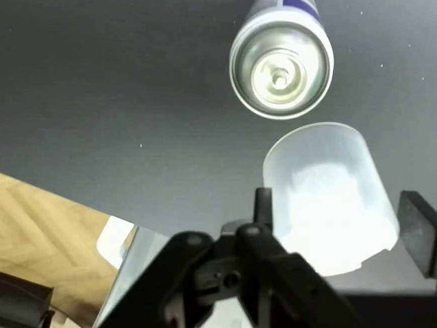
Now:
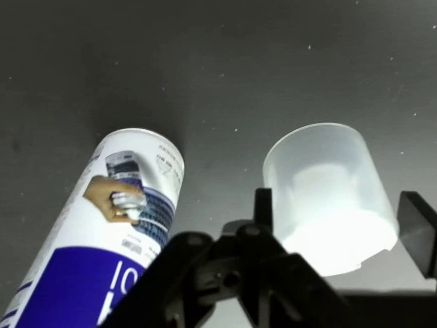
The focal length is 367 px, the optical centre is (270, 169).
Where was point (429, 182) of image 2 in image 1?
out of view
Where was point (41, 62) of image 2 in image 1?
out of view
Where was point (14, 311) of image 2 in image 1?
[274, 0]
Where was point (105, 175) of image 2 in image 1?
out of view
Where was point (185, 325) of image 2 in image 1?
on the gripper
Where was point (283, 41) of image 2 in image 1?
out of view
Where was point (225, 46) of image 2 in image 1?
out of view
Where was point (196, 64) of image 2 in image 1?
out of view
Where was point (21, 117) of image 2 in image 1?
out of view
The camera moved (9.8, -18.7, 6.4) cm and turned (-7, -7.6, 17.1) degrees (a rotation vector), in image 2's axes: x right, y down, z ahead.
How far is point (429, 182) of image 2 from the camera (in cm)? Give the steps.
Match in image 1: out of view, so can't triangulate
Depth ≈ 28.8 cm
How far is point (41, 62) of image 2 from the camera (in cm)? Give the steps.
Match in image 1: out of view, so can't triangulate
Depth ≈ 21.3 cm
